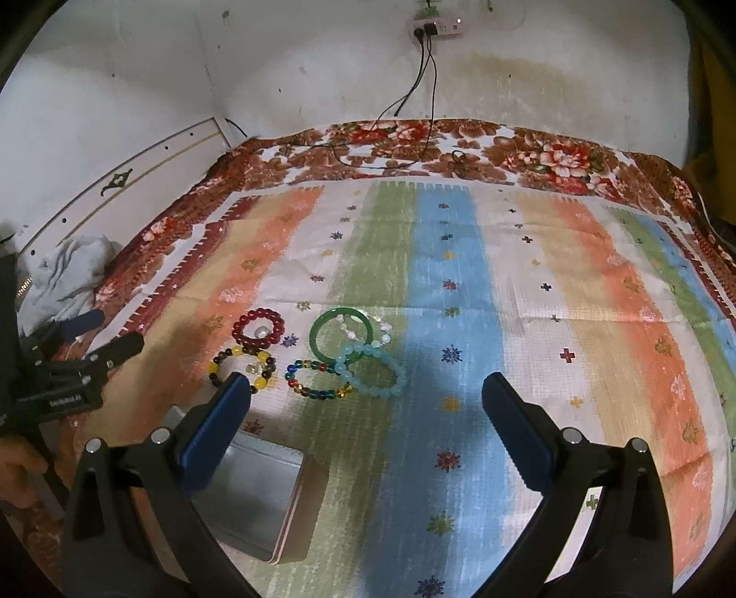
> Which has the larger depth value, the tin @ (258, 496) or point (184, 355)?
[A] point (184, 355)
[B] the tin @ (258, 496)
A
> From where this photo was taken, how far away is point (546, 361)?
[A] 26.7 cm
[B] 53.0 cm
[C] 74.7 cm
[D] 37.6 cm
A
> Point (571, 418) — depth?
[A] 44.6 cm
[B] 21.2 cm
B
> distance from camera to point (453, 526)?
[A] 16.3 cm
[B] 35.2 cm
A
